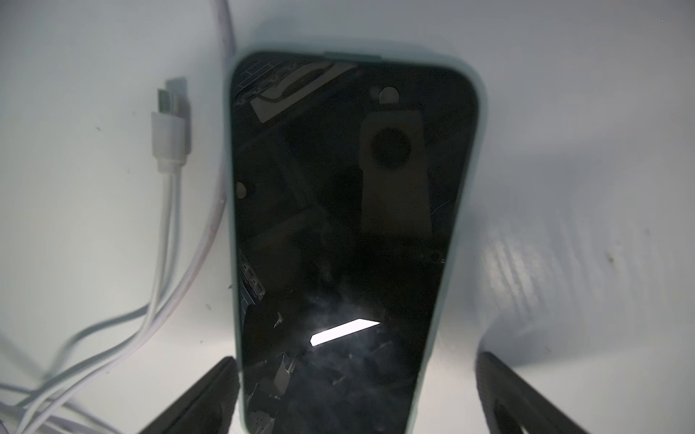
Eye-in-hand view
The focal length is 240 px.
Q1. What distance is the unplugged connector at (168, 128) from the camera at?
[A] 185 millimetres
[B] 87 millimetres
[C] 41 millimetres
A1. [B] 87 millimetres

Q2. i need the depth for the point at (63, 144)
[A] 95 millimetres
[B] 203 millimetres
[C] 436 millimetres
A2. [A] 95 millimetres

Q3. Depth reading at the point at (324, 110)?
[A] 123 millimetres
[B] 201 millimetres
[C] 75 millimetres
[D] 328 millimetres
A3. [C] 75 millimetres

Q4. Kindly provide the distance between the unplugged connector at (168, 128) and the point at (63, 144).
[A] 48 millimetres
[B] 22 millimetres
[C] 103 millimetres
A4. [A] 48 millimetres

